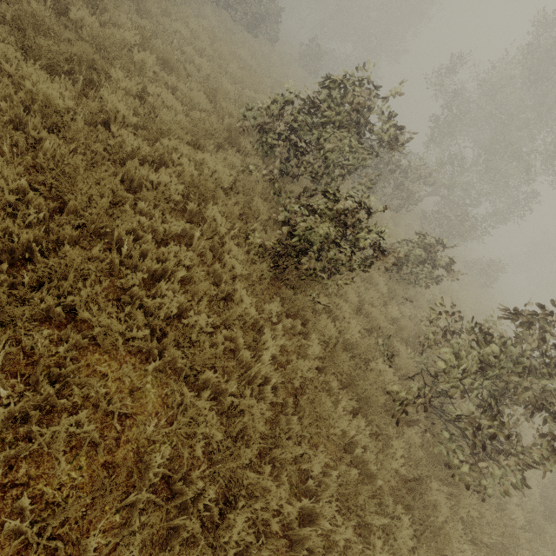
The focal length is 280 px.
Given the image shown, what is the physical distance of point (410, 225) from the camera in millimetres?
16188

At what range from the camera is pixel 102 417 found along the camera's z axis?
2.75 metres

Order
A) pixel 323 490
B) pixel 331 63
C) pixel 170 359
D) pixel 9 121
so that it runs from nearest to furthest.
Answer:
pixel 170 359
pixel 323 490
pixel 9 121
pixel 331 63

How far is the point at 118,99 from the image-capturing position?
4.74 meters

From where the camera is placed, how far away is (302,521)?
3412 mm

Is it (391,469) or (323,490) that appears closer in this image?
(323,490)

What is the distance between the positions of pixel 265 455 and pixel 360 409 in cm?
221

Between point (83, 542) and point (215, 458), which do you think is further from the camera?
point (215, 458)

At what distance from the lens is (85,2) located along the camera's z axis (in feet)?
20.5

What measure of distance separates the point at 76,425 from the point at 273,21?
2782 centimetres

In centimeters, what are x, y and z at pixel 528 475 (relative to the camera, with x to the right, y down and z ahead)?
(621, 490, 689)

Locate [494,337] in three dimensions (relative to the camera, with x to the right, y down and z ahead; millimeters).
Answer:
(4194, 1151, 5379)

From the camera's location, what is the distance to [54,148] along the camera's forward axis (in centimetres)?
373

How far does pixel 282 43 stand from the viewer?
26859 mm

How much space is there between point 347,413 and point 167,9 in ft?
45.1

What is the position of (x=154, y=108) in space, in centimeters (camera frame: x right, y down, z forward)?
(-273, -375, 614)

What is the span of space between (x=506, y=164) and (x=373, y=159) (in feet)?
31.0

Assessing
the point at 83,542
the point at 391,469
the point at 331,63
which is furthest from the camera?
the point at 331,63

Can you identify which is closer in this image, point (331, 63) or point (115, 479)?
point (115, 479)

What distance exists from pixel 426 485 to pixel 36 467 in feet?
18.3

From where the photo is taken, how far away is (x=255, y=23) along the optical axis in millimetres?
17781

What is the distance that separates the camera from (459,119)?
17.7m
